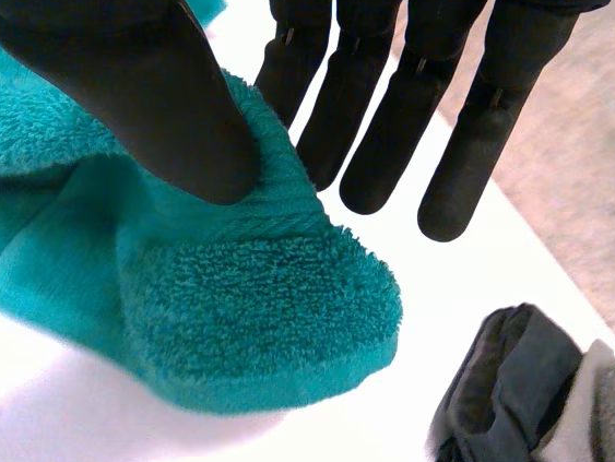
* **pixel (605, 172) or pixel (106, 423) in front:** Pixel (106, 423).
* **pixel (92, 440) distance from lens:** 205 millimetres.
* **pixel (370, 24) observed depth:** 121 millimetres.
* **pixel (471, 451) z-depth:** 269 millimetres.
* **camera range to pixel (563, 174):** 601 millimetres.
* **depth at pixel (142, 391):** 228 millimetres.
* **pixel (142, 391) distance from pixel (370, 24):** 208 millimetres.
